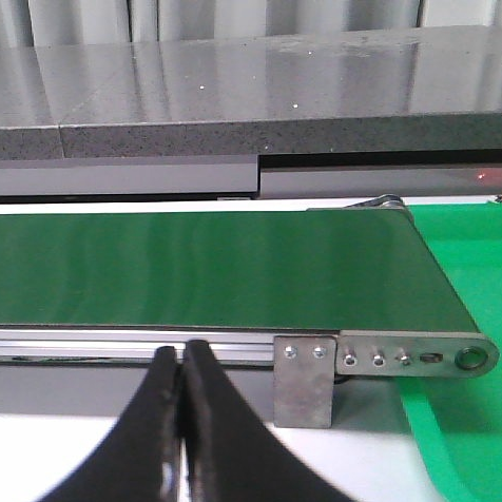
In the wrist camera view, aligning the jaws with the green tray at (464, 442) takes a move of 159 mm right and 140 mm down.
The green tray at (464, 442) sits 296 mm from the camera.
